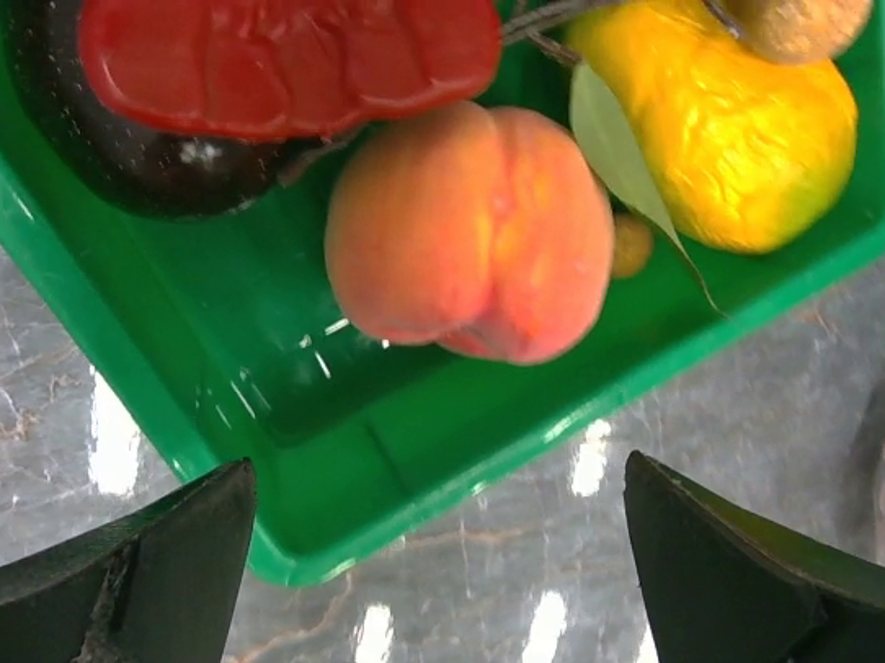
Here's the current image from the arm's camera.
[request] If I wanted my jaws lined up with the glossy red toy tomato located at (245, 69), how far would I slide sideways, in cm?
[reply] 3.6 cm left.
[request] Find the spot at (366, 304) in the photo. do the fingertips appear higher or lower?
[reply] Lower.
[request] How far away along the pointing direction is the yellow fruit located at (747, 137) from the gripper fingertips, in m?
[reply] Approximately 0.091 m.
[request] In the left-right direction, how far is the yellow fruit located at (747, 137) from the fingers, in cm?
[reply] 8.8 cm right.
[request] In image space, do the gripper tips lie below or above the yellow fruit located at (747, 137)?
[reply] Below.
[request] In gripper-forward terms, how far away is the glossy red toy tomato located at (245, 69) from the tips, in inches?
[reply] Approximately 1.7 in.
